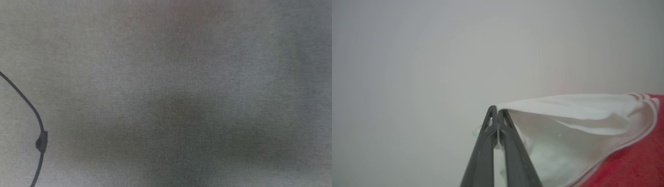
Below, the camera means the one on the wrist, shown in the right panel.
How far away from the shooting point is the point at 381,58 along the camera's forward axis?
288 mm

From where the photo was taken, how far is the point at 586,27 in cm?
31.5

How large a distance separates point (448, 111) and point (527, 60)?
24.3 cm

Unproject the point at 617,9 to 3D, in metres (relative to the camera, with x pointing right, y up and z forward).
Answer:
(0.307, 0.205, 0.311)

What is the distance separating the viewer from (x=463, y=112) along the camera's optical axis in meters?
0.327

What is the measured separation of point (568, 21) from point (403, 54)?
0.415 meters

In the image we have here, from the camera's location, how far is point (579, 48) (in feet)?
1.050

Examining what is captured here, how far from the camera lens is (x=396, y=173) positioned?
302 millimetres

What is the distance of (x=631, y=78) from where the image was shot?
12.23 inches

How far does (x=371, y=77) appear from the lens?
0.941 ft

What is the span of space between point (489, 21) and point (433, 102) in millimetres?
246

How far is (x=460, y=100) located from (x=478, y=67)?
0.311 feet

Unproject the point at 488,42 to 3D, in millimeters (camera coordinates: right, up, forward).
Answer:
(-26, 116, 318)

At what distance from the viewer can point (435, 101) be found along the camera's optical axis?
313mm

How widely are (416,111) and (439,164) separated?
14.6cm

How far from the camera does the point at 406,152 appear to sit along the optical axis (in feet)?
1.005

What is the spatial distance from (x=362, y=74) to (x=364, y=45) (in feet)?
0.220

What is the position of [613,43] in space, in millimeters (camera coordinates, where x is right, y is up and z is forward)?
(288, 116, 308)
